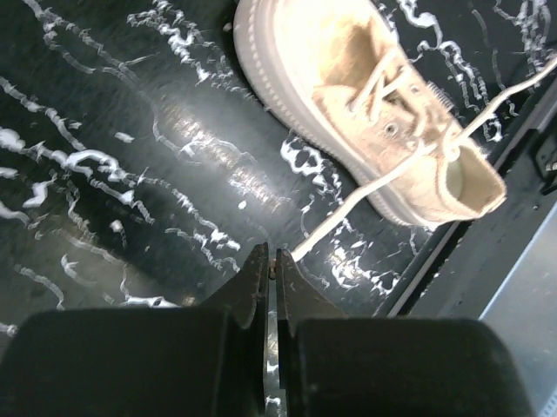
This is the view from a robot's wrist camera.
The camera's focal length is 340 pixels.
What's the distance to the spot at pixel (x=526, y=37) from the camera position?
37 cm
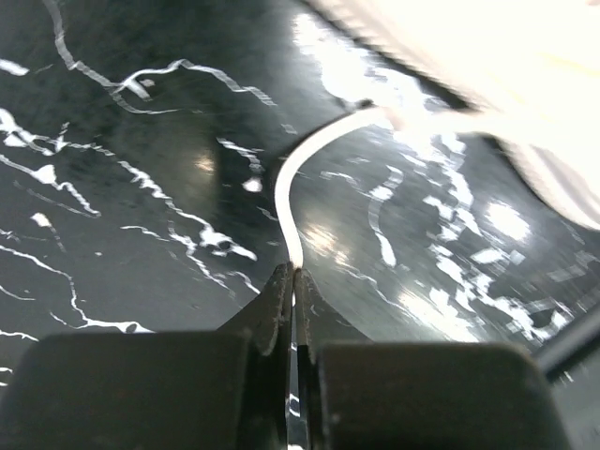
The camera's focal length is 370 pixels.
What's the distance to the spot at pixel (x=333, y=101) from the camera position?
15 cm
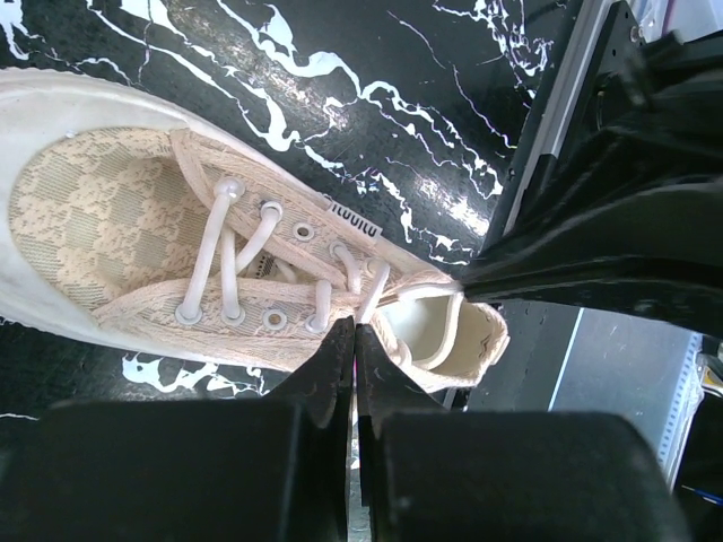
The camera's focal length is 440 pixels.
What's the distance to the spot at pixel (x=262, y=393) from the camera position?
24 cm
